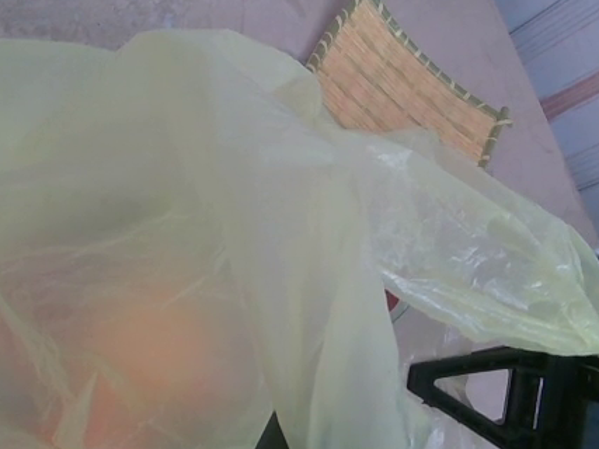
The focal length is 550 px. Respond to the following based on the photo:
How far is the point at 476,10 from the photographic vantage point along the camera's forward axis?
26.24 inches

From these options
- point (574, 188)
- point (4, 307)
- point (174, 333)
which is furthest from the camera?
point (574, 188)

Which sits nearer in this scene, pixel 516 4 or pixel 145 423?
pixel 145 423

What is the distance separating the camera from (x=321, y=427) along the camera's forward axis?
7.5 cm

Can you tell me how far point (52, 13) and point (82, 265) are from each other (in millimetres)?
191

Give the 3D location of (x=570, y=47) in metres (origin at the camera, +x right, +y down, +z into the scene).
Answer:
(0.350, -0.229, 0.703)

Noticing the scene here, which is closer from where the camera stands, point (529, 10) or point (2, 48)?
point (2, 48)

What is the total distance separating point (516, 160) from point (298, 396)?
59.7 centimetres

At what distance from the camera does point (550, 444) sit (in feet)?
0.888

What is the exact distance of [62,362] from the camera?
0.260 meters

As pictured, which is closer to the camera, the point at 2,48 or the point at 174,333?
the point at 174,333

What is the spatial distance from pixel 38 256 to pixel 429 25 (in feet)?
1.605

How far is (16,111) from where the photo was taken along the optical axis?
0.290 meters

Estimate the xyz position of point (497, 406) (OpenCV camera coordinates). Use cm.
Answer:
(17.4, 16.0, 47.7)

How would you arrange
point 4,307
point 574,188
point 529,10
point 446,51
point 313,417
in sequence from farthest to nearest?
point 529,10, point 574,188, point 446,51, point 4,307, point 313,417

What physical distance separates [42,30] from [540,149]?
1.801 feet

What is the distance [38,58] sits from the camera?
316 mm

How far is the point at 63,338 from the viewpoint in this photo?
0.854 feet

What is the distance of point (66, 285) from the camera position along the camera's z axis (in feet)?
0.855

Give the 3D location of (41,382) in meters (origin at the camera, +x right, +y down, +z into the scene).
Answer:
(-0.124, 0.076, 0.260)

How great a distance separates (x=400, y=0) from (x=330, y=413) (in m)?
0.579

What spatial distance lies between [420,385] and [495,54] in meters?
0.488

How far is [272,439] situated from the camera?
0.244 ft
